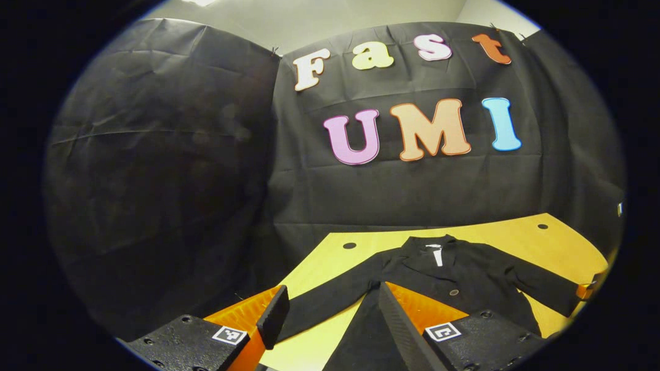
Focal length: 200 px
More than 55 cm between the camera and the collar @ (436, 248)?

No.

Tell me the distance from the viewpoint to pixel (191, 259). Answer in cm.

46.3

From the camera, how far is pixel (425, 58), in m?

0.572

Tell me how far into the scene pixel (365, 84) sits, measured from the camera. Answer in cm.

70.4

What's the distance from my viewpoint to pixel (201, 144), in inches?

21.5

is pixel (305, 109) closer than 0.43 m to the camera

No.

